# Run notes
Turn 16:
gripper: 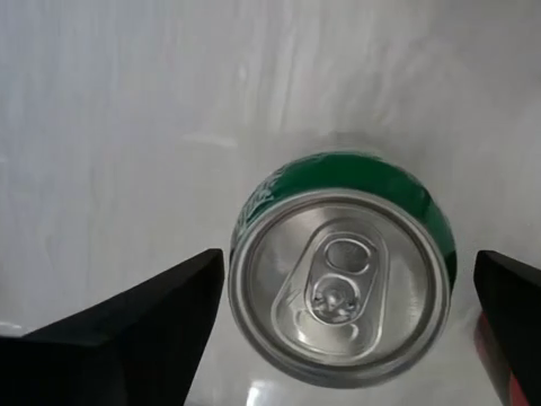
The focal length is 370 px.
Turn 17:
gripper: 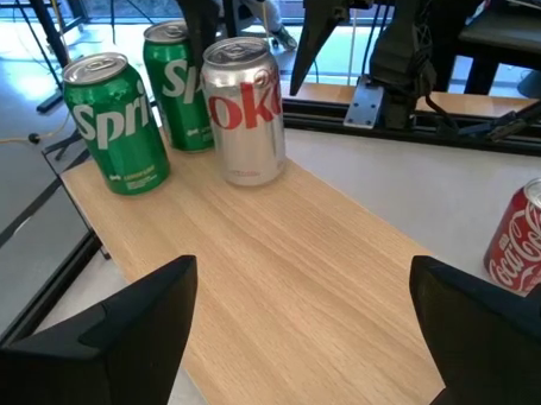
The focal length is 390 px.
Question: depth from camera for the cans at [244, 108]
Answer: 30.8 cm.

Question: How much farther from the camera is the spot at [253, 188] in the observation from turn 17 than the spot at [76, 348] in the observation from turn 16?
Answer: 32.1 cm.

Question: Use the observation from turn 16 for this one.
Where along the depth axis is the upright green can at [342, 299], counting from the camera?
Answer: 9.6 cm.

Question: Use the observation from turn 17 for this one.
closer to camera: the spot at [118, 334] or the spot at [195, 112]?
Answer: The spot at [118, 334].

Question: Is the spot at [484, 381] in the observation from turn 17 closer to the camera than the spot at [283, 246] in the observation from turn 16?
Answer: Yes.

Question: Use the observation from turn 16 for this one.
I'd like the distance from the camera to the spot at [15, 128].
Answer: 24.4 cm.

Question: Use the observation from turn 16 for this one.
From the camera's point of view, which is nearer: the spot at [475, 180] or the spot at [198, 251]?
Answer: The spot at [475, 180].

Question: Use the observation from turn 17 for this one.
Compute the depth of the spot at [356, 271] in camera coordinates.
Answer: 29.7 cm.

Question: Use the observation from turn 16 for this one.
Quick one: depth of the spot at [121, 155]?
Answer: 23.2 cm.

